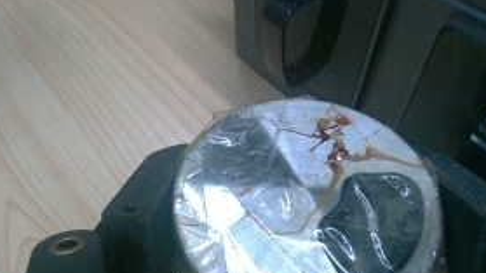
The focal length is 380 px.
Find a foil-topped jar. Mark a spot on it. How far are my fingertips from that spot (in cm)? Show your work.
Where the fingertips would meet: at (290, 168), depth ~ 11.2 cm
Foil-topped jar: at (309, 206), depth ~ 7.4 cm
Forward = object depth - fingertip depth = 7.4 - 11.2 = -3.8 cm
Right of the fingertips ~ 0.1 cm
Down from the fingertips ~ 0.5 cm
Straight-line distance = sqrt(forward**2 + right**2 + down**2) = sqrt((-3.8)**2 + 0.1**2 + 0.5**2) = 3.8 cm
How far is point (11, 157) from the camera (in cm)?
26.2
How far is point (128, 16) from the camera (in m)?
0.36
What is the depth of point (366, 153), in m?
0.08
